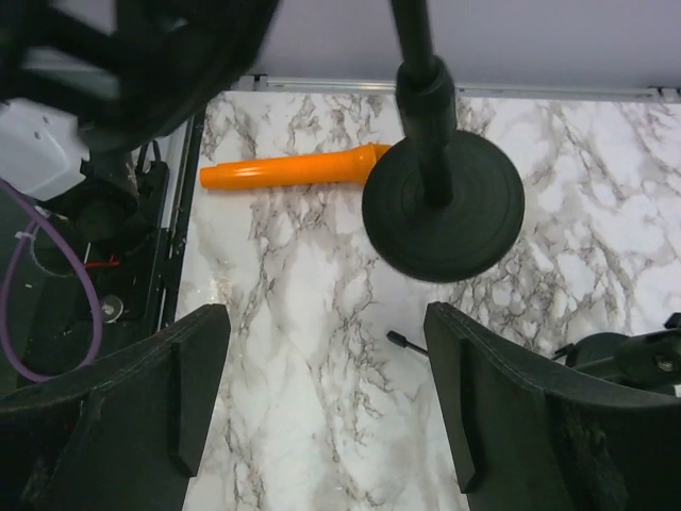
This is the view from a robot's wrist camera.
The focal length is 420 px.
Give the 3D distance separating the surface at x=362, y=353 and the surface at x=348, y=37. Reply in plain English. The distance of the surface at x=362, y=353 from the surface at x=348, y=37 is about 0.424 m.
Roughly how far is the surface at x=152, y=303 from the marble table at x=320, y=352 in the actual scene? Reply in plain English. Measured in 3D, the distance from the surface at x=152, y=303 to the marble table at x=320, y=352 is 0.190 m.
How far is the marble table at x=320, y=352 from me, looking through this camera? Reply in plain English. Relative to the camera, the marble table at x=320, y=352 sits at a depth of 0.437 m.
Is the surface at x=572, y=468 less than 0.04 m out from the lens? Reply YES or NO. NO
